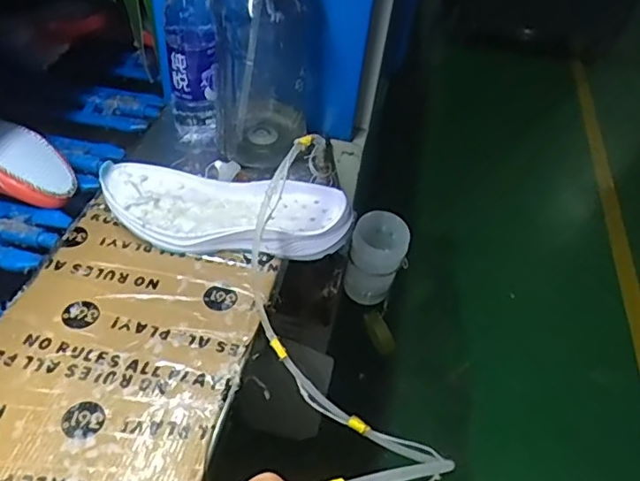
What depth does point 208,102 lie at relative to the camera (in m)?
0.716

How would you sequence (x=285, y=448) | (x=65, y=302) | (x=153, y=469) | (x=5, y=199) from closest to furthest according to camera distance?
1. (x=153, y=469)
2. (x=65, y=302)
3. (x=5, y=199)
4. (x=285, y=448)

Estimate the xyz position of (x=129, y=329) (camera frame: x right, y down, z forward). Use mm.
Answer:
(-184, 86, 536)

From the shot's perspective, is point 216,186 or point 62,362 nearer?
point 62,362

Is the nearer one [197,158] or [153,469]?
[153,469]

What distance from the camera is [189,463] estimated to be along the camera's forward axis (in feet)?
1.482

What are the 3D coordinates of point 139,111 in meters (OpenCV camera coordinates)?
(-0.279, -0.199, 0.857)

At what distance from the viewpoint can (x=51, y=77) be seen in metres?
0.915

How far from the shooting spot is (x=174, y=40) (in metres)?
0.668

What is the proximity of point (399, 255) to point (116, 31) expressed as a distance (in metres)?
0.592

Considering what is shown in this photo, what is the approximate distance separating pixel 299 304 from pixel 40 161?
38.8 centimetres

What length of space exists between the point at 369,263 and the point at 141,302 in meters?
0.313

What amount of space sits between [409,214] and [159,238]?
1.614 meters

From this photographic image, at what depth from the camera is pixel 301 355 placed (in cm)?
109.4

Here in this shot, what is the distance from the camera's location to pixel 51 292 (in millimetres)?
554

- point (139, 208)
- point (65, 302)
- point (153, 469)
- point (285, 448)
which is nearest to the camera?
point (153, 469)

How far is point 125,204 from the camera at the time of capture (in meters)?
0.609

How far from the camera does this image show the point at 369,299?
81.4 centimetres

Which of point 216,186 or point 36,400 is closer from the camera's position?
point 36,400

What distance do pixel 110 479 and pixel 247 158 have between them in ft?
1.396

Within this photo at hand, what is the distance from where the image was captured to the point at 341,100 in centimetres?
76.2

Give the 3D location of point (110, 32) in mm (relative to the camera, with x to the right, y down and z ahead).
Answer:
(-343, -340, 907)

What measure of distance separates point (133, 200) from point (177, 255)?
8.0 centimetres
